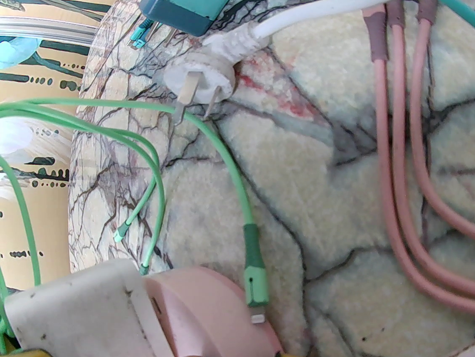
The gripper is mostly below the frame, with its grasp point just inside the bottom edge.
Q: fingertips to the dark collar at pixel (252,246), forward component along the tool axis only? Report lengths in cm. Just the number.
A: 3.0
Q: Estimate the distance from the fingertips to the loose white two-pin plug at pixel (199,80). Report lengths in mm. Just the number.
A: 104
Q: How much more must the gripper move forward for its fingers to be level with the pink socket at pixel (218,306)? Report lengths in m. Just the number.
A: 0.013
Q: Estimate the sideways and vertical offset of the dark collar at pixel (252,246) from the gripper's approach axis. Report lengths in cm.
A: right by 0.1, up by 2.1
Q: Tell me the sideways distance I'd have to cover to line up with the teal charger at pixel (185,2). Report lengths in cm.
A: left by 3.2
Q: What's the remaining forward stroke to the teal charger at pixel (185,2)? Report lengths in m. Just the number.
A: 0.093
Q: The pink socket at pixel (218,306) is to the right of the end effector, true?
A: No.
